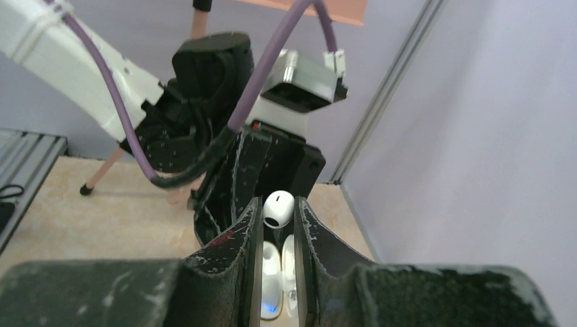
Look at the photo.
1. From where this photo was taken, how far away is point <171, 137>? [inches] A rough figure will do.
11 in
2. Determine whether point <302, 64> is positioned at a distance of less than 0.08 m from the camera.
no
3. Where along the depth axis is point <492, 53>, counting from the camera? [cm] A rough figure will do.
54 cm
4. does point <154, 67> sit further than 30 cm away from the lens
yes
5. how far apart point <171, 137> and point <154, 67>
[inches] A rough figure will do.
17 in
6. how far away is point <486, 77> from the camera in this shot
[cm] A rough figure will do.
54 cm
